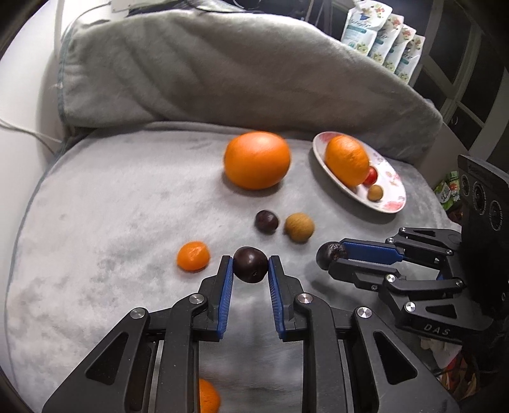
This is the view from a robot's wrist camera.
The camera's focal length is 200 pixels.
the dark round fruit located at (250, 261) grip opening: 0.021 meters.
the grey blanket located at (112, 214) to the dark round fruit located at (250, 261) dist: 0.154 meters.
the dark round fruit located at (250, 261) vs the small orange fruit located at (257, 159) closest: The dark round fruit.
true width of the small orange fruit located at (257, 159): 0.071 meters.
